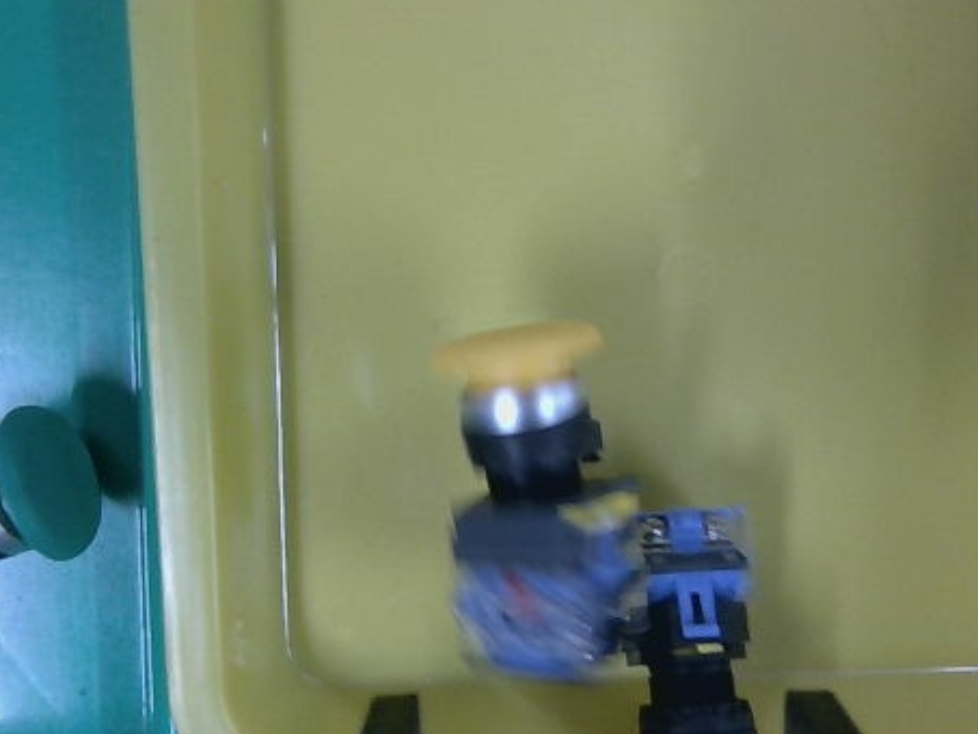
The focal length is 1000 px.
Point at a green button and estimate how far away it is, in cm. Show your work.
Position in the image: (44, 471)
Opposite edges: (30, 407), (61, 557)
Span in pixels = √((61 - 30)² + (557 - 407)²) = 153 px
True span ≈ 3.7 cm
Distance from the camera = focal length · true span / span in pixels = 1000 · 3.7 / 153 = 24.2 cm
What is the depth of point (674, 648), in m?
0.236
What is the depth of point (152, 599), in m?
0.250
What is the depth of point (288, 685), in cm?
26.7
